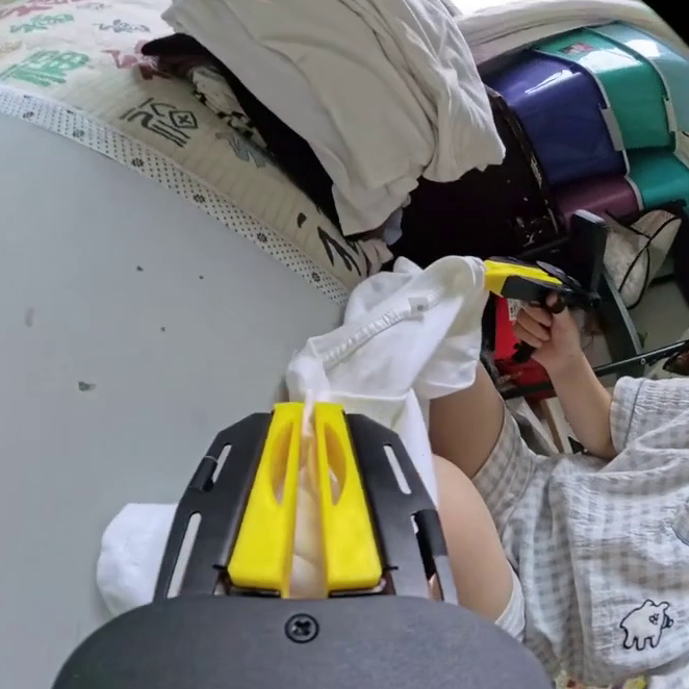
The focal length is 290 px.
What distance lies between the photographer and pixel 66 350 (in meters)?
0.124

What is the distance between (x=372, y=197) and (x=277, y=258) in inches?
6.74

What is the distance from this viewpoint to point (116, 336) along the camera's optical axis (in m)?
0.151

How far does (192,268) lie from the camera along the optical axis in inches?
8.07

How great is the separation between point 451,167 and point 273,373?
402mm

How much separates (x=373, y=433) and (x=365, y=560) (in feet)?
0.157

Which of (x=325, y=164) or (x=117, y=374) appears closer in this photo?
(x=117, y=374)

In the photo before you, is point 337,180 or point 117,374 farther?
point 337,180

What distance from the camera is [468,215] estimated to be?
3.417 feet

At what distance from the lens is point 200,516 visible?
0.205ft

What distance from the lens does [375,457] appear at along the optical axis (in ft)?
0.293

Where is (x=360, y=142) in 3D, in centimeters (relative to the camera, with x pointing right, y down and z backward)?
(2.5, -24.5, -31.5)

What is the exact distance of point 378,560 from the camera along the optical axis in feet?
0.188

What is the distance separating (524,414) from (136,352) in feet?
3.109

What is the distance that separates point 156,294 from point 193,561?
18.4 cm

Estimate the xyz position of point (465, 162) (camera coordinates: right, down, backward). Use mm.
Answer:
(187, -282, -392)

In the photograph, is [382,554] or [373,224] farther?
[373,224]

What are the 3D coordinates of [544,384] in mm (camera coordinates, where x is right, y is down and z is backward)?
(578, 89, -736)

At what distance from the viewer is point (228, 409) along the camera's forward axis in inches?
7.68

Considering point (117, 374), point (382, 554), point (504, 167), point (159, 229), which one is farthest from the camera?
point (504, 167)

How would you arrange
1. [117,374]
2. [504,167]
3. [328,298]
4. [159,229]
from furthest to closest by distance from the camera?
[504,167] > [328,298] > [159,229] > [117,374]

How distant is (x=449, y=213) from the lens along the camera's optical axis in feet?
3.462

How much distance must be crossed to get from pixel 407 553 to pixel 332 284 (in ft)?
0.963
